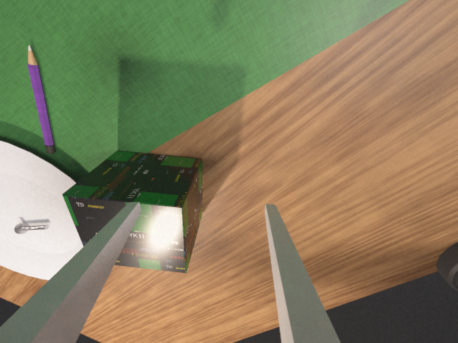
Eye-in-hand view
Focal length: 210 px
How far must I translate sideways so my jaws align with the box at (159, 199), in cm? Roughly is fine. 4 to the left
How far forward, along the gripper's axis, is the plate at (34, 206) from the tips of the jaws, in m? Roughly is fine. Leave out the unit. 0.10
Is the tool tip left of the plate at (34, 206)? No.
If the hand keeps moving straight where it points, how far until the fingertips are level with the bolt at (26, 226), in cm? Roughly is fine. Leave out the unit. 9
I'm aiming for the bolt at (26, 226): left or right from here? left
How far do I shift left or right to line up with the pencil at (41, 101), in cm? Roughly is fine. 16 to the left
